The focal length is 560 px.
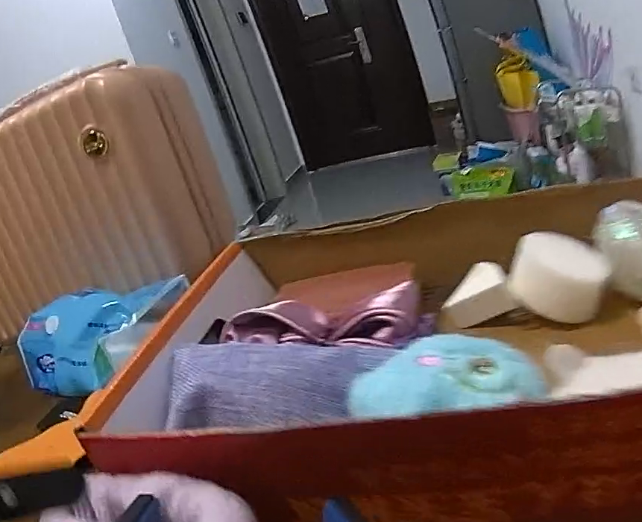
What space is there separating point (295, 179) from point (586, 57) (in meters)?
2.971

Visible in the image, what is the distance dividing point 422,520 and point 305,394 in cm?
7.7

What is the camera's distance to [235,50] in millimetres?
3937

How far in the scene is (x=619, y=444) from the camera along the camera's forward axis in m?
0.159

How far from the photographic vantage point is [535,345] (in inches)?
12.07

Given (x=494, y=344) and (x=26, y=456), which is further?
(x=26, y=456)

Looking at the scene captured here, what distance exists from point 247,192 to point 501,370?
3503mm

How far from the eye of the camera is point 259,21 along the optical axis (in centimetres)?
443.9

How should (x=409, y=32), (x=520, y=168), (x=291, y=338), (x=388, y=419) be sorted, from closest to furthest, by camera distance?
(x=388, y=419) < (x=291, y=338) < (x=520, y=168) < (x=409, y=32)

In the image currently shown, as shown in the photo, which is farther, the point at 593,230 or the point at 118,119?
the point at 118,119

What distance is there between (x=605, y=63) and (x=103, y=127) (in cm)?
190.9

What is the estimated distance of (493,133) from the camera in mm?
2845

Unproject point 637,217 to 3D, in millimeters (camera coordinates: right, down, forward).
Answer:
(193, -36, 299)

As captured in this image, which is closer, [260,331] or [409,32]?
[260,331]

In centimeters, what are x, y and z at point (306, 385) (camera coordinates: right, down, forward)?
(-0.6, 5.5, 24.3)

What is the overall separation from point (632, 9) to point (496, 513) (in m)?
1.702

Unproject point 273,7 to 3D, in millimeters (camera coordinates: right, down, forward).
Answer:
(-329, -2173, 4372)

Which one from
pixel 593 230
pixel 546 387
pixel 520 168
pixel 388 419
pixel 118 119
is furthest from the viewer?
pixel 520 168

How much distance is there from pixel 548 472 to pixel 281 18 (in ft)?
15.591

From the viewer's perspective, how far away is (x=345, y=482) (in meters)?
0.188

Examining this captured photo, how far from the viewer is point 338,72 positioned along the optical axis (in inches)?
177.42

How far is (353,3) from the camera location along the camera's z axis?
4259 mm

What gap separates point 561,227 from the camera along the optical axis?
0.347 m
